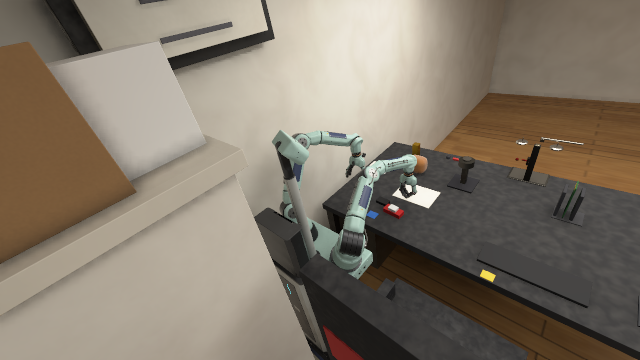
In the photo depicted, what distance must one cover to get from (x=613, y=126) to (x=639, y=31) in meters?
1.325

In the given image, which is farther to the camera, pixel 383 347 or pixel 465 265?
pixel 465 265

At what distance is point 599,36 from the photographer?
12.520 feet

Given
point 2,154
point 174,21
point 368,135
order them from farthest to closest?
point 368,135 → point 174,21 → point 2,154

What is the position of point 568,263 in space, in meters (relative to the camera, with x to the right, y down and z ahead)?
(1.269, 0.427, 1.360)

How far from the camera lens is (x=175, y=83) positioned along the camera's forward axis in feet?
2.029

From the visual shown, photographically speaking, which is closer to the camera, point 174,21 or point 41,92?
point 41,92

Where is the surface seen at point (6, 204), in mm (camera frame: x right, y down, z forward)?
(-506, 40, 430)

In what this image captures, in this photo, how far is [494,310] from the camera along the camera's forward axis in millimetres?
1958

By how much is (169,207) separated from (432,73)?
3.272 meters

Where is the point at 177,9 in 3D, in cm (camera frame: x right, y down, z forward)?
(-54.8, -65.5, 102.3)

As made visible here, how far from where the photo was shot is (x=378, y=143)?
2.651 m

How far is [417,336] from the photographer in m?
0.592

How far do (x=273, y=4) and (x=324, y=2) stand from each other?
40.7 centimetres

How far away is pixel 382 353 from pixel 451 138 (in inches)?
155.04

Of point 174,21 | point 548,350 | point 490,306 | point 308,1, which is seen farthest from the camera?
point 490,306

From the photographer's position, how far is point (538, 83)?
4550 millimetres

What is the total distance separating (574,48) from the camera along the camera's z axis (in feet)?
13.273

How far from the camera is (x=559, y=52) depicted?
4.178m

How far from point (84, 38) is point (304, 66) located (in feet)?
3.583

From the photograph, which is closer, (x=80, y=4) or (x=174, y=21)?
(x=80, y=4)

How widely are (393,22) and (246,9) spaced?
1523 millimetres

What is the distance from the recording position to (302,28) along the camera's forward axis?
160.7cm
